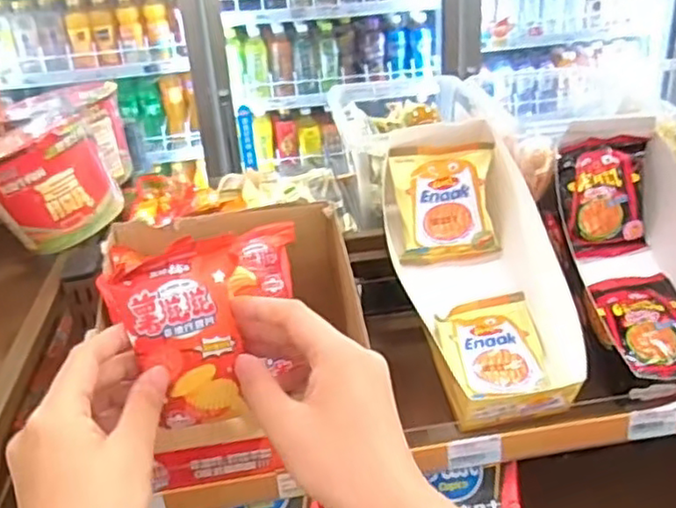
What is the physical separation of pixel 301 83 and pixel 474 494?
1738 millimetres

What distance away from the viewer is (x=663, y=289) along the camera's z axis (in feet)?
1.948

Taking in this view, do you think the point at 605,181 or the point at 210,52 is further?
the point at 210,52

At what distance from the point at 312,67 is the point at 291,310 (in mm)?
1861

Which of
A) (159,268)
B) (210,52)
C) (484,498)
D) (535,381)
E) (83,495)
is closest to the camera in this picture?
(83,495)

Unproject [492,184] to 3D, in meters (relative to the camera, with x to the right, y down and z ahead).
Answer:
(0.140, -0.063, 0.616)

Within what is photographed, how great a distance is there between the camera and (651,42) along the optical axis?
2275 mm

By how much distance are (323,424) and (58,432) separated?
13.2 centimetres

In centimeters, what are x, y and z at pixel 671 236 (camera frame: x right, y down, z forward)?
(29.2, -1.5, 59.4)

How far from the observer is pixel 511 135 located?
667mm

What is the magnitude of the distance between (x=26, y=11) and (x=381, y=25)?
41.29 inches

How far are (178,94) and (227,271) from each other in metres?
1.965

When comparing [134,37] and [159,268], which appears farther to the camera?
[134,37]

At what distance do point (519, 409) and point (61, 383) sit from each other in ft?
1.042

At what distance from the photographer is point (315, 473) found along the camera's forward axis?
0.336 meters

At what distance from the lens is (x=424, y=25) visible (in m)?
2.119

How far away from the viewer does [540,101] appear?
7.749 ft

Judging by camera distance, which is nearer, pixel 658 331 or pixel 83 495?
pixel 83 495

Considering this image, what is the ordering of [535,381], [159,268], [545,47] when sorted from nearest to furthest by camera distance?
1. [159,268]
2. [535,381]
3. [545,47]

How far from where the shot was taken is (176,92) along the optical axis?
7.274 feet

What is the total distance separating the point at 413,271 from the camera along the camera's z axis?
613mm

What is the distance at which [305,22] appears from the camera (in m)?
2.087

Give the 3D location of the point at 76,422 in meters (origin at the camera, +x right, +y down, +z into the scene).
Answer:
(-0.132, 0.085, 0.342)
